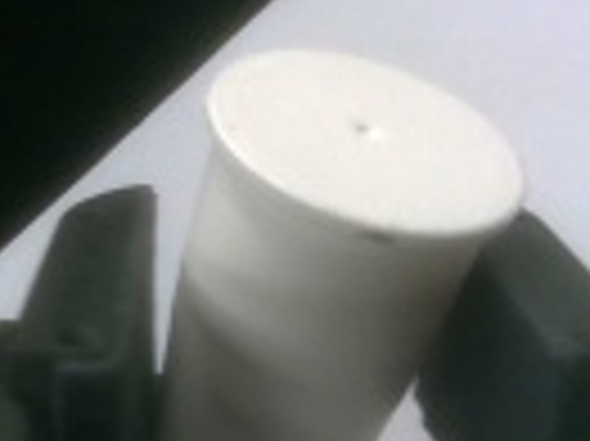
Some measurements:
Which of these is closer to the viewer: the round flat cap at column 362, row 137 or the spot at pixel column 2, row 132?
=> The round flat cap at column 362, row 137.
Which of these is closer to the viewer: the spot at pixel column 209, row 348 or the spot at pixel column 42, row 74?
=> The spot at pixel column 209, row 348.
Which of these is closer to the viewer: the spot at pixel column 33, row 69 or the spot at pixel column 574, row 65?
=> The spot at pixel column 574, row 65.
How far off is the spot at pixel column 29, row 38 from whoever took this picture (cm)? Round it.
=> 100 cm.
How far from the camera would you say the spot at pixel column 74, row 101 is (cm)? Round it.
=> 104 cm.
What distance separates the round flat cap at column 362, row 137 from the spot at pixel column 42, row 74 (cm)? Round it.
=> 98 cm.
